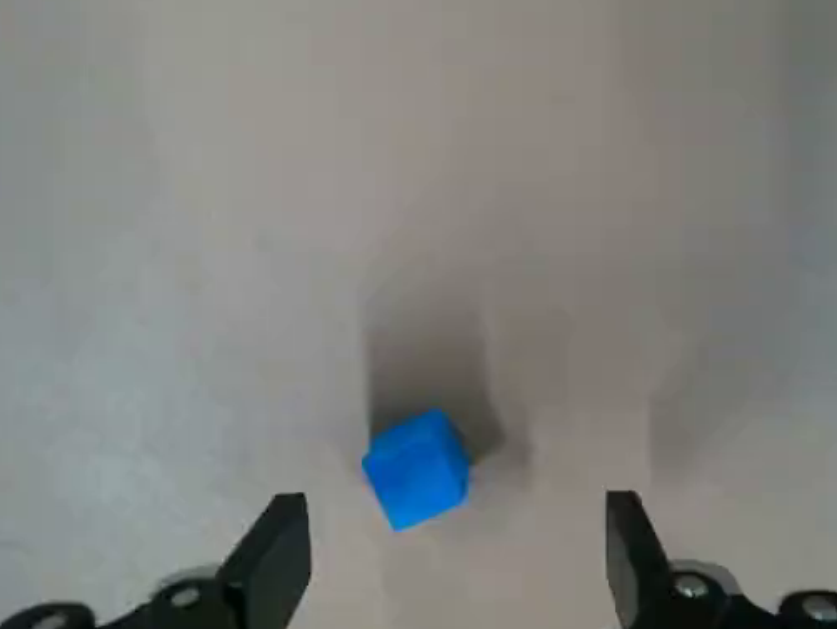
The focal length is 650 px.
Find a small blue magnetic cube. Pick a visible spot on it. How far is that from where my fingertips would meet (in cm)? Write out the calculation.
Where the fingertips would meet: pixel (462, 507), depth: about 15.6 cm
Small blue magnetic cube: pixel (415, 469), depth: about 15.6 cm
Ahead = object depth - fingertip depth = 15.6 - 15.6 = 0.0 cm
Right of the fingertips: about -1.1 cm
Down from the fingertips: about -0.9 cm
Straight-line distance = sqrt(ahead^2 + right^2 + down^2) = sqrt(0.0^2 + (-1.1)^2 + (-0.9)^2) = 1.4 cm
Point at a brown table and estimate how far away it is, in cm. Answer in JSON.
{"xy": [761, 130], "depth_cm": 16.1}
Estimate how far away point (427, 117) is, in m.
0.161
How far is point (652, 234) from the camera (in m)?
0.165
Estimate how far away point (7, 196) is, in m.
0.162
